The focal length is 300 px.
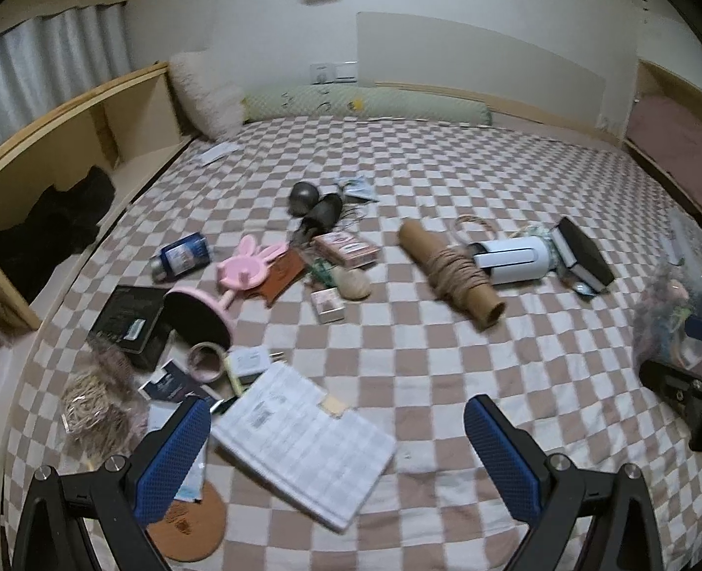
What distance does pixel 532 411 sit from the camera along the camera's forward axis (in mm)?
274

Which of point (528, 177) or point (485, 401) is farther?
point (528, 177)

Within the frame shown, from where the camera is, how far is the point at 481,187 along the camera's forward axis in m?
0.607

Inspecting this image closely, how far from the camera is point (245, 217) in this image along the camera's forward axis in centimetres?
52.0

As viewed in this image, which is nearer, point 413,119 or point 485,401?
point 485,401

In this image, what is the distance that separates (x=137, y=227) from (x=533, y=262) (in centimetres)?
70.0

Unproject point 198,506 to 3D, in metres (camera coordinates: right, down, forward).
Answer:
(-0.138, 0.200, 0.195)

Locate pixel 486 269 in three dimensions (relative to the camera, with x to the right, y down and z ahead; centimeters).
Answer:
(18.3, -2.4, 38.0)

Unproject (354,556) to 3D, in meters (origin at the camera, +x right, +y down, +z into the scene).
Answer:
(0.007, 0.231, 0.183)

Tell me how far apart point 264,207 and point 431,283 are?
1.100ft

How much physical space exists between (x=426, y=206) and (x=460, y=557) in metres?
0.541

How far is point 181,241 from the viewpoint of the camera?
0.400 metres

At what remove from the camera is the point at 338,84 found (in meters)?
0.932

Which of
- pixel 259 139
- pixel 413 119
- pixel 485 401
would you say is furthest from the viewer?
pixel 413 119

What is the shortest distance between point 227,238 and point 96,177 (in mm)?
368

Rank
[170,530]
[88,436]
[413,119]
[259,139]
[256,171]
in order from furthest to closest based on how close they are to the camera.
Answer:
[413,119], [259,139], [256,171], [88,436], [170,530]

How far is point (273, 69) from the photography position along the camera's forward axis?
89.2 centimetres

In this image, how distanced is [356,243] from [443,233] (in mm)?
157

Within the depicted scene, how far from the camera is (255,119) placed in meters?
0.902

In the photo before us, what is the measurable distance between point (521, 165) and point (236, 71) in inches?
40.50

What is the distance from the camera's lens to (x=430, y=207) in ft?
1.787

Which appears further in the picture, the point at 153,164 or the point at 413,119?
the point at 413,119

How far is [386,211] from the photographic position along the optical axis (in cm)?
54.0
